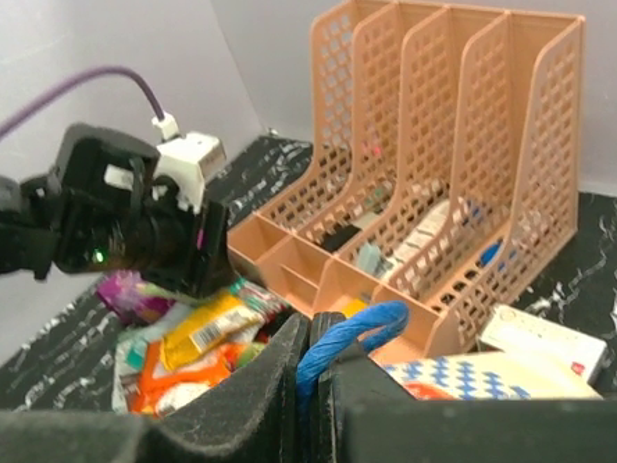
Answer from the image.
What depth does the camera see the spot at pixel (530,423) at in centimeters? A rough figure will do.
3 cm
If I'm looking through this camera, how far away is the spot at pixel (39,225) in centimeters? A rough figure will do.
43 cm
For the log: distance between the spot at pixel (530,423) and the spot at pixel (132,163) in centimeters? A rough figure will do.
44 cm
How far does the spot at pixel (360,124) lie from the point of view of this shot in centimeters? A rough figure will do.
70 cm
Tell me the distance between the camera and the spot at pixel (186,66). Give it in centimeters. A rough figure will do.
98 cm
Tell me the distance between the camera and the spot at pixel (132,163). Give it in centimeters. A rough figure will do.
45 cm
Find which of the spot at pixel (261,67) and the spot at pixel (120,392) lies farther from the camera.
The spot at pixel (261,67)
